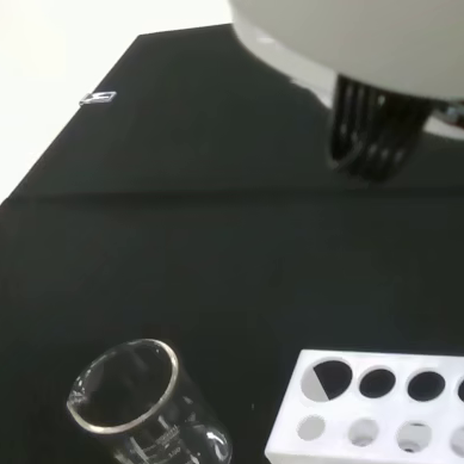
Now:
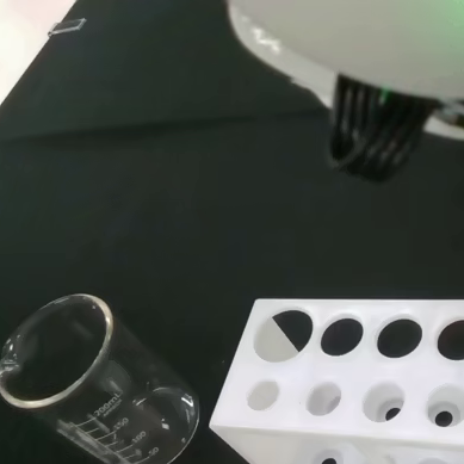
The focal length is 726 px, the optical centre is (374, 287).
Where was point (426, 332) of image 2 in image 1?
[448, 382]
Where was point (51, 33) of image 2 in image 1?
[83, 103]
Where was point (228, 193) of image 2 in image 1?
[255, 257]
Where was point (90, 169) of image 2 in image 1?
[124, 229]
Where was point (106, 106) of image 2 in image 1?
[138, 173]
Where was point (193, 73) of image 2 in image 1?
[220, 149]
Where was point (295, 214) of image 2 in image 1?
[316, 278]
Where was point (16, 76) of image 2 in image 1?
[48, 139]
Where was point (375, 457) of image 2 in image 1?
out of view
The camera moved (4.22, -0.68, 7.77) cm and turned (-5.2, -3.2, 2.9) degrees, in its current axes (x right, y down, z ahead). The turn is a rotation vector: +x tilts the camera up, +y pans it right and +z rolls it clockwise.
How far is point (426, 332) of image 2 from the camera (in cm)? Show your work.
Match in image 1: (448, 382)
Lens distortion: small
Corrected for the turn = (448, 382) rotated by (5.2, 3.2, -2.9) degrees = (492, 311)
Parallax in x = 492 - 426 = 66 px
Pixels from centre = 492 - 374 = 118 px
Depth = (focal length · move right - pixels from centre · move ahead) / parallax = (726 · 4.22 - 118 · 7.77) / 66 = (3063.72 - 916.86) / 66 = 2146.86 / 66 = 32.5 cm
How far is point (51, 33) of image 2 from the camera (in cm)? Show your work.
Match in image 1: (83, 103)
Lens distortion: too large to triangulate
Depth ≈ 86.5 cm
